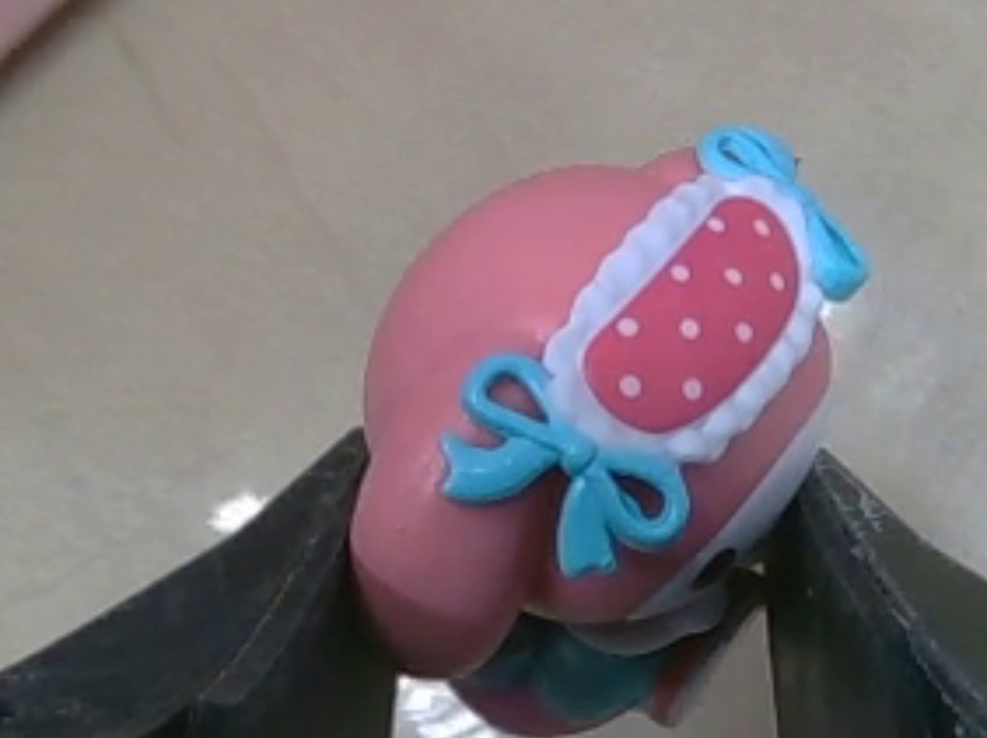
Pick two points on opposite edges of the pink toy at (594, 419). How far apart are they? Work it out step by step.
Physical span: about 3.9 cm
Opposite edges: (373, 357), (801, 477)
Span in the image = sqrt((801 - 373)^2 + (477 - 357)^2) = 445 px
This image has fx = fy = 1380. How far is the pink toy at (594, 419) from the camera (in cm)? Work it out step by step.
Depth = focal length * physical span / span in the image = 1380 * 3.9 / 445 = 12.1 cm
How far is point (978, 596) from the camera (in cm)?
9.9
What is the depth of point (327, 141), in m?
0.24
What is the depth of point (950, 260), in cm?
20.6
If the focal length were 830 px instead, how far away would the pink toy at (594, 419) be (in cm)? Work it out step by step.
Depth = focal length * physical span / span in the image = 830 * 3.9 / 445 = 7.3 cm
